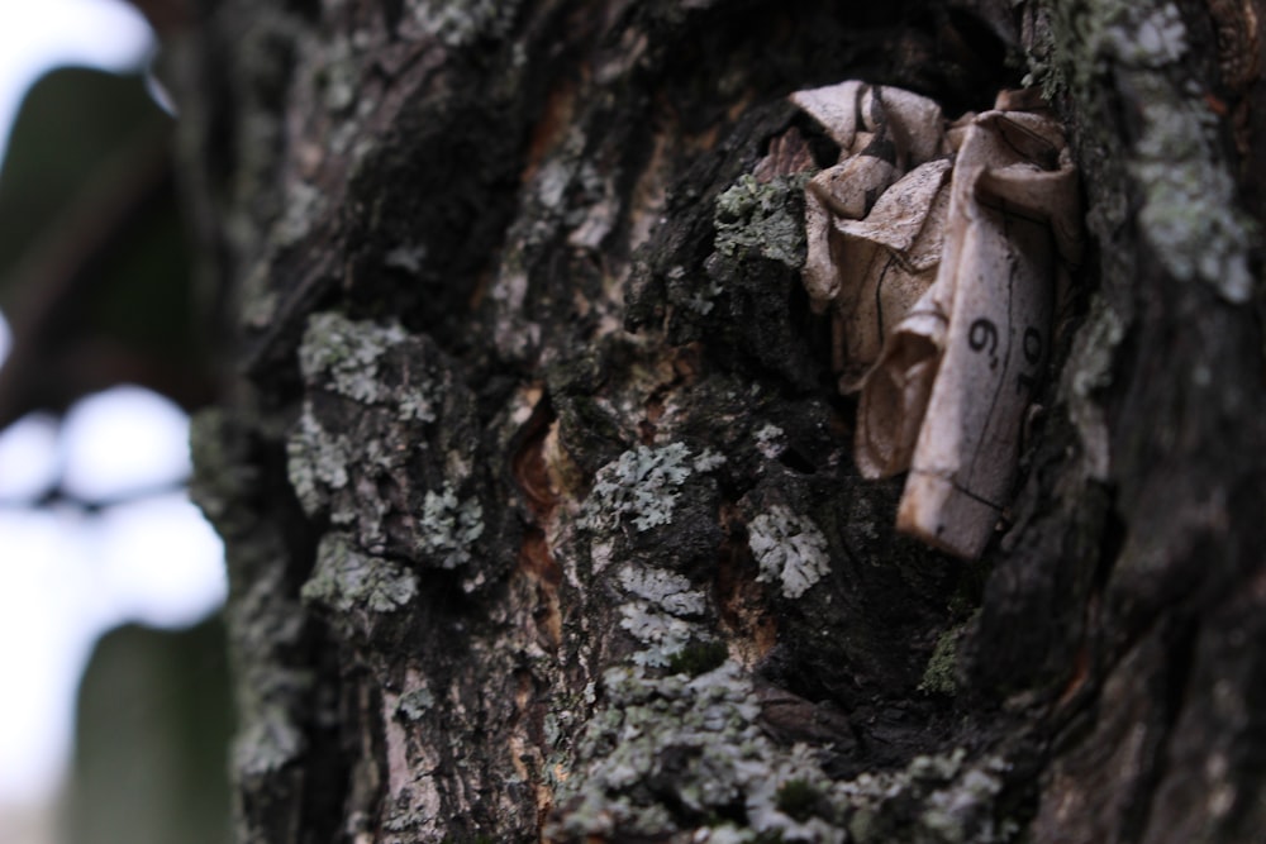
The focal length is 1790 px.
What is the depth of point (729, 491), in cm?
24.9
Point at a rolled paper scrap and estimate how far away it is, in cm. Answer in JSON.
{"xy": [940, 287], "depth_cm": 22.4}
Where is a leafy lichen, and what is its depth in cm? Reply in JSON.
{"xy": [643, 486], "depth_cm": 24.7}
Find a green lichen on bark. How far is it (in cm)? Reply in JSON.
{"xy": [357, 580], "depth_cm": 25.8}
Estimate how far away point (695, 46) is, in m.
0.285
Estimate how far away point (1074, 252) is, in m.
0.231
